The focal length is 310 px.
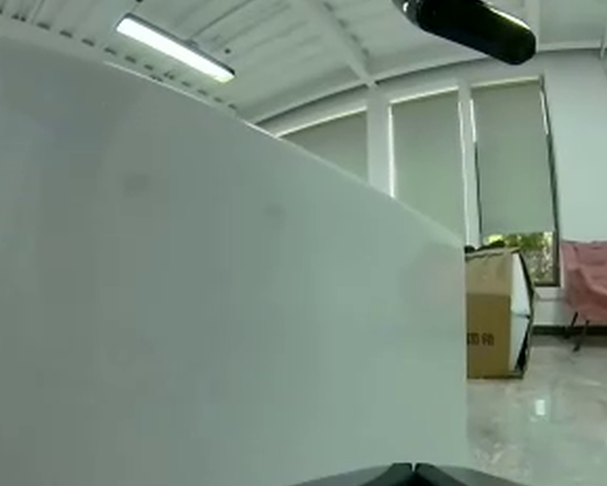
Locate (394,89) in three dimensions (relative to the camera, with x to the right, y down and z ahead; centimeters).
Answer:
(87.9, -168.2, 323.9)

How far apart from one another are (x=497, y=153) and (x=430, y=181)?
0.705 metres

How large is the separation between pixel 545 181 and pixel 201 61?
3233 millimetres

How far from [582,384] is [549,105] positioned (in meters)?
2.540

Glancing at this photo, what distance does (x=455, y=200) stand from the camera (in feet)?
9.177

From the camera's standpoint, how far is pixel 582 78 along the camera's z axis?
207.3 centimetres

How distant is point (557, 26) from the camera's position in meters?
2.032

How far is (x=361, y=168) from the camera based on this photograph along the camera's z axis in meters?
3.419

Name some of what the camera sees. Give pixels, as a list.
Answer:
- tub wall [49,355]

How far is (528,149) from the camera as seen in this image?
2.443 m

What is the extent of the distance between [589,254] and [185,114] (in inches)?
111.75

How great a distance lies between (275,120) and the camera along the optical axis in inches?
166.88

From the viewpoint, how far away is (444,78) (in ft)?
9.580

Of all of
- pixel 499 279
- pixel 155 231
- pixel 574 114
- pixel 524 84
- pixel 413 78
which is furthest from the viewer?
pixel 413 78

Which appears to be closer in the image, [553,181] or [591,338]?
[591,338]

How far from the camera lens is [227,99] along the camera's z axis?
403.1cm

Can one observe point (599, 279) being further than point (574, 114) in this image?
No

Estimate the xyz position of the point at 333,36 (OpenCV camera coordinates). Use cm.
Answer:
(16.6, -180.4, 265.0)
